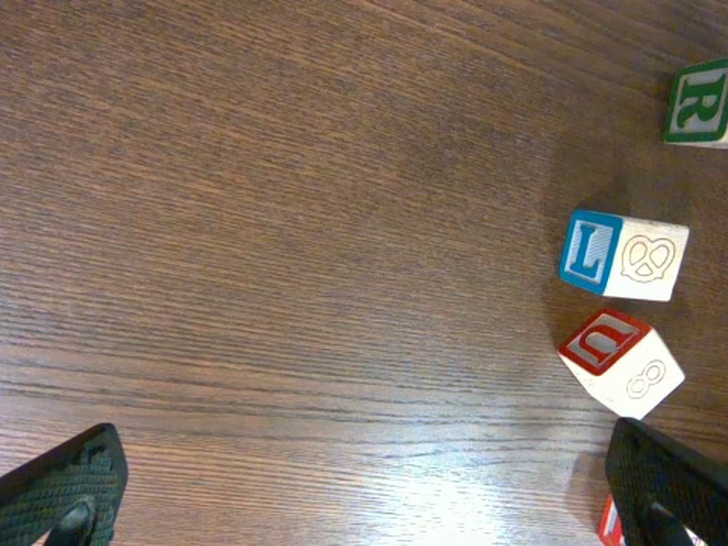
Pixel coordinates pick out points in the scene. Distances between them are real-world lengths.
The distance separating the spot at 211,43 and the spot at 119,160 is roughly 5 centimeters.
The distance separating the spot at 395,413 and the spot at 112,34 is roughly 17 centimeters.
The distance separating the spot at 507,158 and the spot at 87,425 is roughly 19 centimeters.
The distance from the camera to the spot at 211,43 is 16 centimeters.
